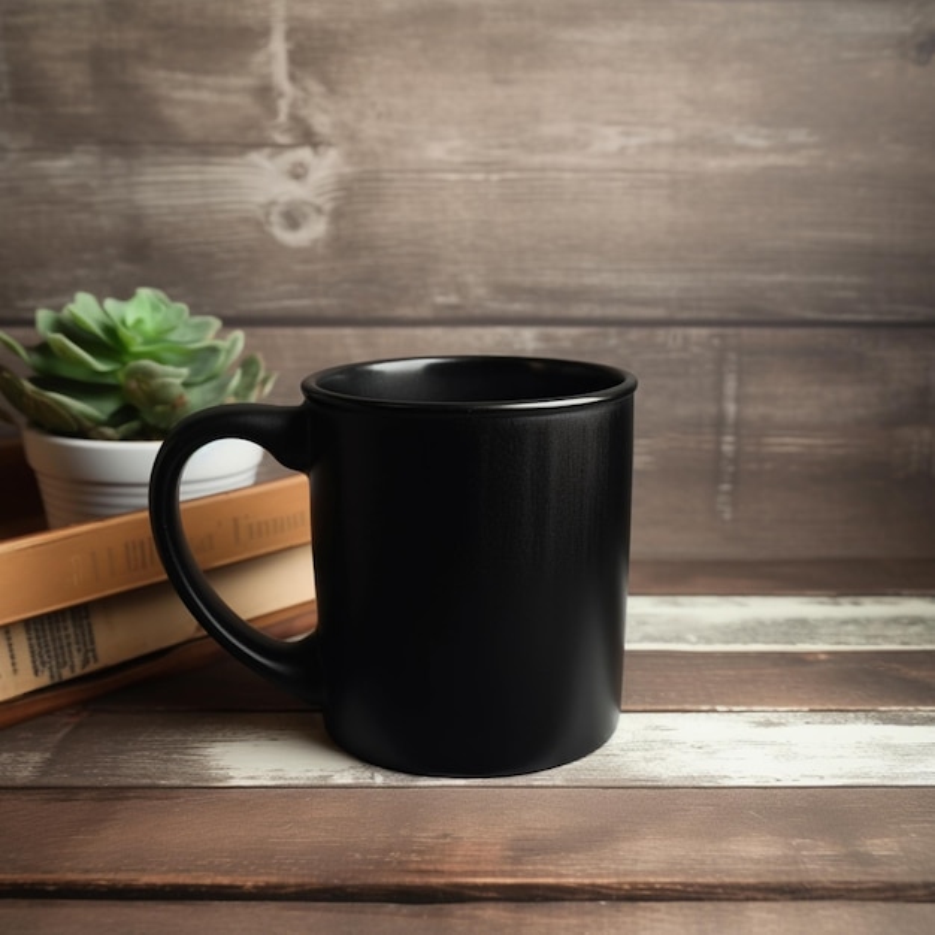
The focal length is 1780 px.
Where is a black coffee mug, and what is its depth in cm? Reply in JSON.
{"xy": [445, 557], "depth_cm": 43.7}
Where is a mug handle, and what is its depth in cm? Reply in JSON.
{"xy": [182, 562], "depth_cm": 46.2}
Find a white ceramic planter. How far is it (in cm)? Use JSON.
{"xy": [124, 474], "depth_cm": 52.3}
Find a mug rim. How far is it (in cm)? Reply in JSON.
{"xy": [535, 402], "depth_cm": 43.2}
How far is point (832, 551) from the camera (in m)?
0.652
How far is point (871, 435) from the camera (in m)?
0.645
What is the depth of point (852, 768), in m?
0.457
